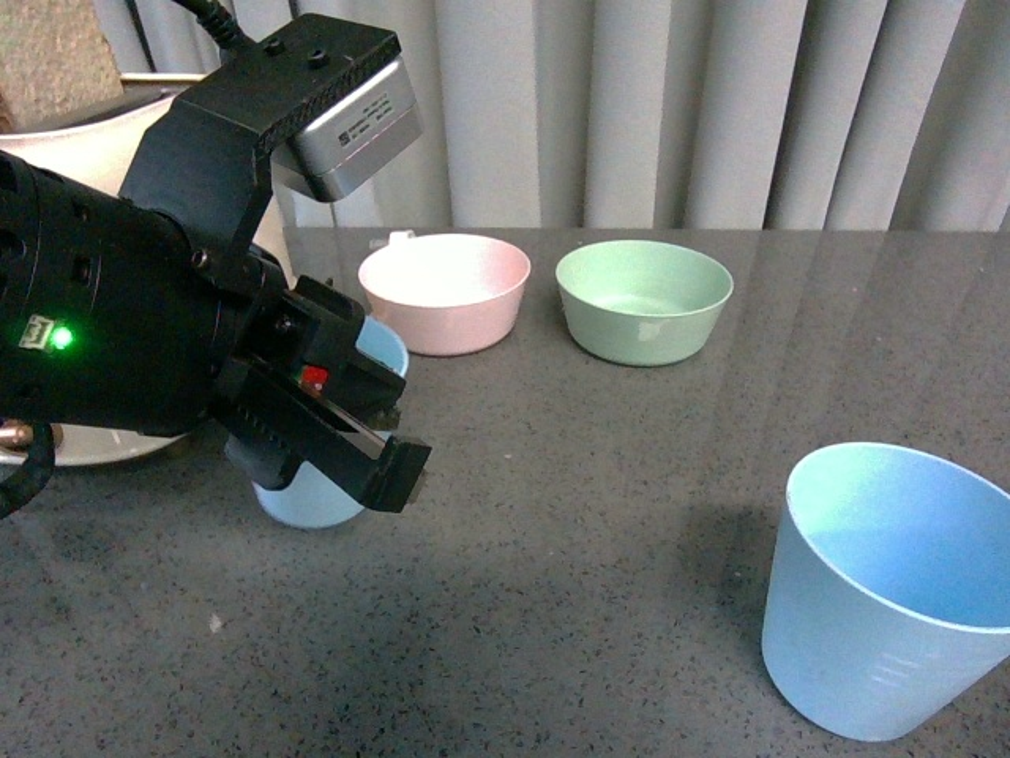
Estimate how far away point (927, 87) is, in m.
0.52
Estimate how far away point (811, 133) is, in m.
0.56
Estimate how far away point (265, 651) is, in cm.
24.5
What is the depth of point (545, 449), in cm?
34.5
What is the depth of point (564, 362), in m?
0.42
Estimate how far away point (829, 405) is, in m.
0.38
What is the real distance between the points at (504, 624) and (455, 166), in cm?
47.4
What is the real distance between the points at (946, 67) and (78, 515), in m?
0.69
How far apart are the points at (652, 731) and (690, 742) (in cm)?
1.3
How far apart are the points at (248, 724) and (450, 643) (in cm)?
7.7
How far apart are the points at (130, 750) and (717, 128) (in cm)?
60.0
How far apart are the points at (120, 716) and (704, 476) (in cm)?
27.6
